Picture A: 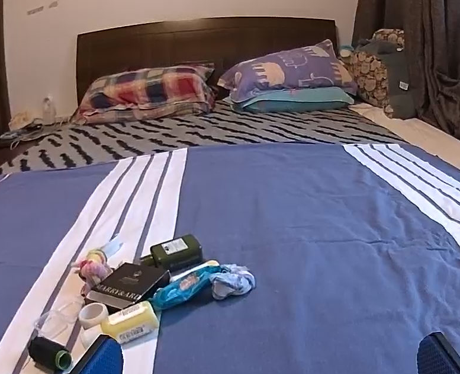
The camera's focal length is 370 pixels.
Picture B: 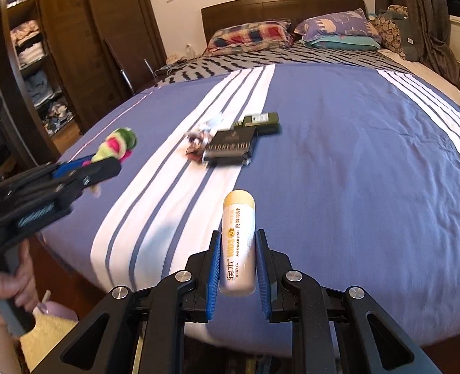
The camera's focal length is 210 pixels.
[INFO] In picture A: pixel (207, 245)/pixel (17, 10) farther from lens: pixel (17, 10)
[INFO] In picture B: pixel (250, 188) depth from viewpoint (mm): 262
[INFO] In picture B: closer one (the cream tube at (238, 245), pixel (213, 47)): cream tube at (238, 245)
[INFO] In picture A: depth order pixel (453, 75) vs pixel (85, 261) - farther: pixel (453, 75)
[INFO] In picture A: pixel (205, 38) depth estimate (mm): 1924
